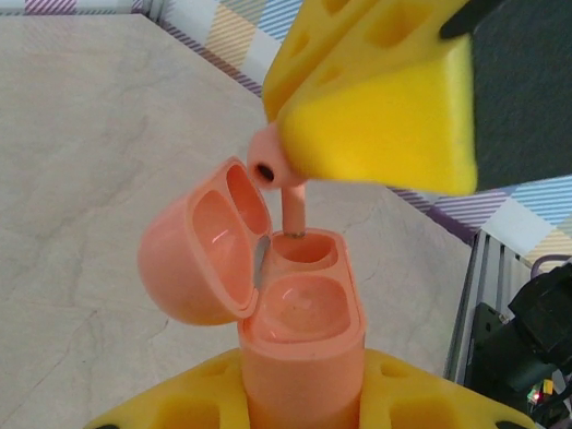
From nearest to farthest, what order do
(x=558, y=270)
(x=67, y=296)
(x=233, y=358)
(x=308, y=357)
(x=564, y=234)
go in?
(x=308, y=357) → (x=233, y=358) → (x=67, y=296) → (x=558, y=270) → (x=564, y=234)

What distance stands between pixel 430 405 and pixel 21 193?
16.04 inches

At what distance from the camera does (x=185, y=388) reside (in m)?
0.07

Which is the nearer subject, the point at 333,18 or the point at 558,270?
the point at 333,18

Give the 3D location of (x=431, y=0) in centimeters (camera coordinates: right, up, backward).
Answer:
(2.4, 3.6, -7.0)

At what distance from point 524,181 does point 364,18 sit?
1.82 inches

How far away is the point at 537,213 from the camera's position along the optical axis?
68.1 cm

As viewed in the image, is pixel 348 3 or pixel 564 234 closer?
pixel 348 3

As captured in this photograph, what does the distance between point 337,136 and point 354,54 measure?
0.049 ft

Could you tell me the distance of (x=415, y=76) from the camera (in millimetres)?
66

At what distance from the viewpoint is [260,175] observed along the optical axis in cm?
9.2

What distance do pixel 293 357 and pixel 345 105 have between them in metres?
0.04

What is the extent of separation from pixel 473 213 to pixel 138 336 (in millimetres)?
598

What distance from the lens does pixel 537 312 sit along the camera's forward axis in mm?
393

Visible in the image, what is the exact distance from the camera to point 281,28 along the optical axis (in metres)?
0.76

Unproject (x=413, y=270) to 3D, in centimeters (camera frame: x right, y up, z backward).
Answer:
(16.6, -7.2, -55.1)

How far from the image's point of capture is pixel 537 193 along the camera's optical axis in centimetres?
66.9

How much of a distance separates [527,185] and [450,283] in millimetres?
243

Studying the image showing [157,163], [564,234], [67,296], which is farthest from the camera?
[564,234]

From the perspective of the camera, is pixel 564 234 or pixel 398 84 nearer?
pixel 398 84

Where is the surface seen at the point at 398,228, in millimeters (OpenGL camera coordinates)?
(163, -21, -613)

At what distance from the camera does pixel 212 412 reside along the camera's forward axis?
6.8cm

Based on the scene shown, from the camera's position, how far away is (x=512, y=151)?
0.08 m
